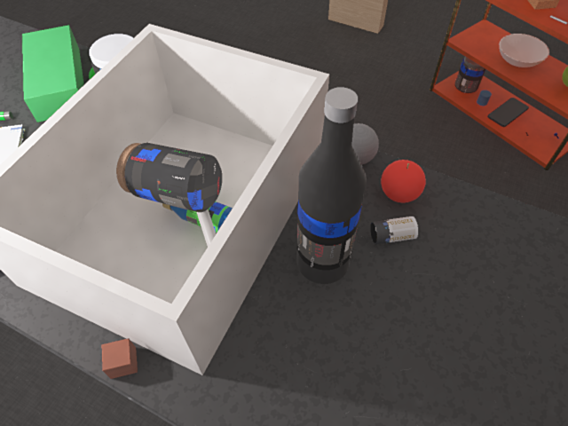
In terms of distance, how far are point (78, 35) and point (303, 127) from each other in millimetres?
1788

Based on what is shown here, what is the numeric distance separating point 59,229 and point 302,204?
0.375 meters

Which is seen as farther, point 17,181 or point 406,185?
point 406,185

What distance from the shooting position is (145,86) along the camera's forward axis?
75.9 centimetres

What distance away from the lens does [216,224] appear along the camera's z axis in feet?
2.228

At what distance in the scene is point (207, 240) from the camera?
2.117 ft

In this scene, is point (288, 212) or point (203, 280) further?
point (288, 212)

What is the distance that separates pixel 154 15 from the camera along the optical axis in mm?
2114

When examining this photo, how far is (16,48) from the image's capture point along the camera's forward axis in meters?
0.985

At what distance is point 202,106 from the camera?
813 mm

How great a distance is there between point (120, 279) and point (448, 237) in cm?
48.0

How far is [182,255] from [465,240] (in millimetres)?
417

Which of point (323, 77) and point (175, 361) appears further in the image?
point (323, 77)

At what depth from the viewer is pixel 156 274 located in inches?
26.41

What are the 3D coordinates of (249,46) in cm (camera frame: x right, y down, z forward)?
(-14.2, -69.2, 197.5)

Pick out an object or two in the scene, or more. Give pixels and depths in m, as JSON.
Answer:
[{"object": "block", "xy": [119, 358], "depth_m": 0.571}, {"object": "bottle", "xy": [330, 194], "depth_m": 0.506}]

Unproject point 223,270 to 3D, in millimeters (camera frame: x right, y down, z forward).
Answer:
(-68, 64, 529)

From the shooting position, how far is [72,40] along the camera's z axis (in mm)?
923
